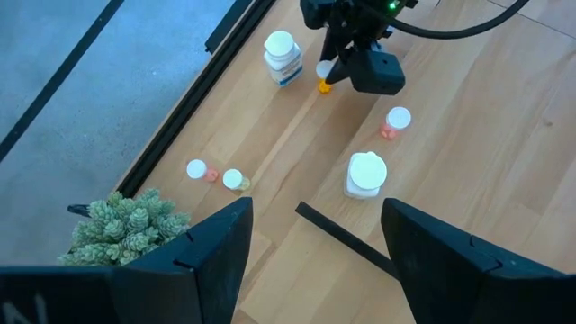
Name the object, the plant or the white cap at 369,171, that is closer to the gripper's fingertips.

The white cap

Does the claw lie to the left of the small white-capped bottle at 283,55 here? Write 1 for yes and 0 for no.

0

If the small white-capped bottle were slid to the white cap at 369,171, which way would it move in the image, down or up?

Down

Assess: does a 200 mm forward motion of the gripper leave the fingertips short of the small white-capped bottle? Write 1 for yes and 0 for no.

1

